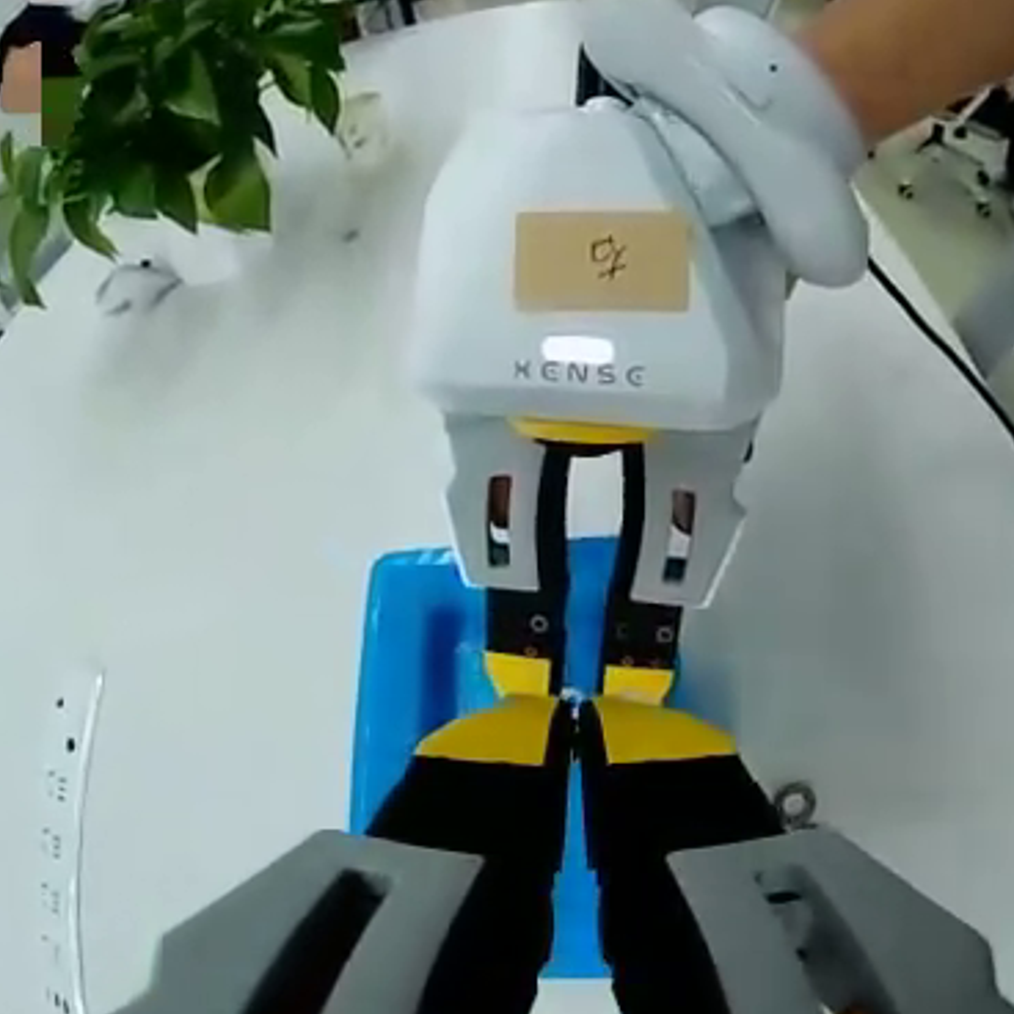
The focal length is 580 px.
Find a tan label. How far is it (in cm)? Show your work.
Pixel: (580, 260)
Edge pixels: (516, 261), (690, 261)
Size in pixels = 690 - 516 = 174 px
True size ≈ 2.6 cm
Distance = focal length * true size / size in pixels = 580 * 2.6 / 174 = 8.7 cm
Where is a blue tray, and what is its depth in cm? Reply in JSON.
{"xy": [422, 681], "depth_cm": 24.0}
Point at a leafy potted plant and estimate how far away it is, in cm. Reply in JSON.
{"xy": [169, 141], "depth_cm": 33.4}
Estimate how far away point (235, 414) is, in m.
0.375
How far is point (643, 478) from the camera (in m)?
0.158
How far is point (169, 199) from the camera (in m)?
0.337
